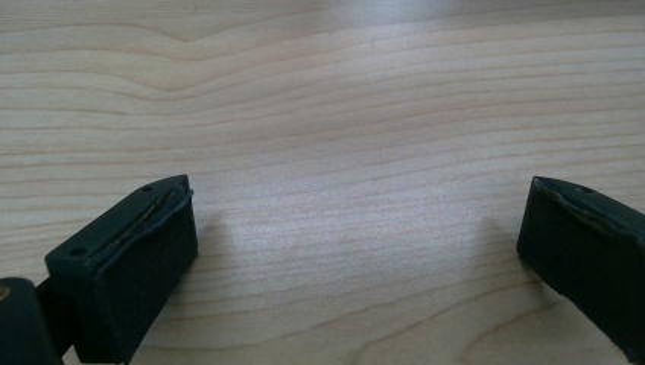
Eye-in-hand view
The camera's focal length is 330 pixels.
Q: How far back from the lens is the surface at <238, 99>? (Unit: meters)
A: 0.124 meters
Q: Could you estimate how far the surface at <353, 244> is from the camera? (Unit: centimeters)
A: 10.0 centimeters
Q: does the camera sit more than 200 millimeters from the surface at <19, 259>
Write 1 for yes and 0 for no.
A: 0
